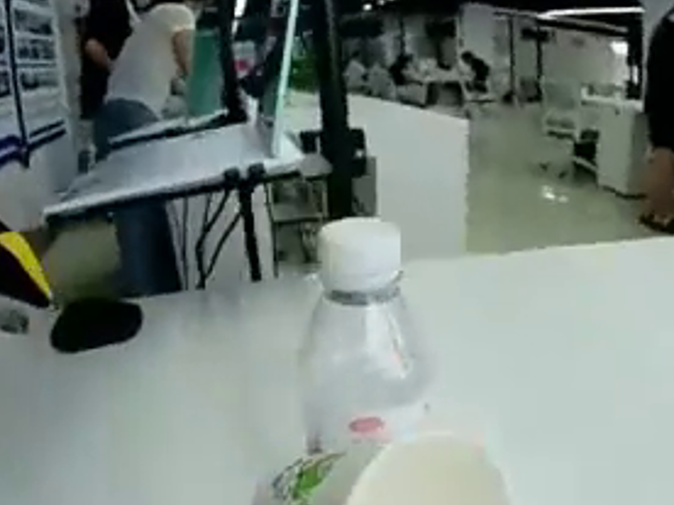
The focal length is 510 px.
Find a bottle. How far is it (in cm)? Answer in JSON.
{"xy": [365, 357], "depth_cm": 20.0}
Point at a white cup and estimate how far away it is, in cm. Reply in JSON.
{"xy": [426, 498], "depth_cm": 14.0}
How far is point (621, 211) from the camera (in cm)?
329.1
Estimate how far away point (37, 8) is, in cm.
283.4
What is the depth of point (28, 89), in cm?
282.3
